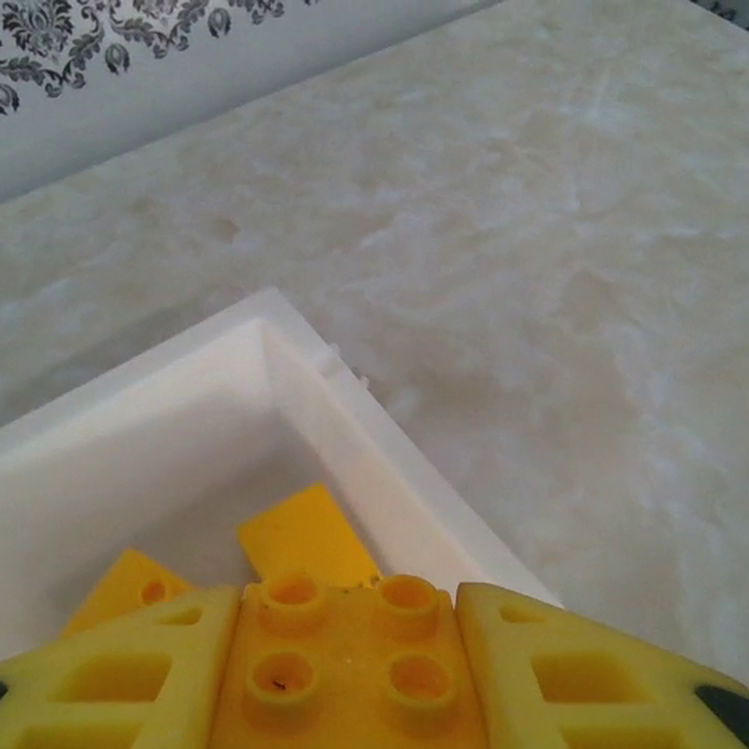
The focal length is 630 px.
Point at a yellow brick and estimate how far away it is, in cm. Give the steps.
Position in the image: (343, 676)
Opposite edges: (226, 670), (468, 670)
Size in the image = 468 - 226 = 242 px
True size: about 2.6 cm
Depth = focal length * true size / size in the image = 630 * 2.6 / 242 = 6.8 cm
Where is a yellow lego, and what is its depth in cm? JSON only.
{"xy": [304, 532], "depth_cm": 19.5}
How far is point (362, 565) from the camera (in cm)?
19.0
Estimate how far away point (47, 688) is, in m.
0.06
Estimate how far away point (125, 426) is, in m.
0.18
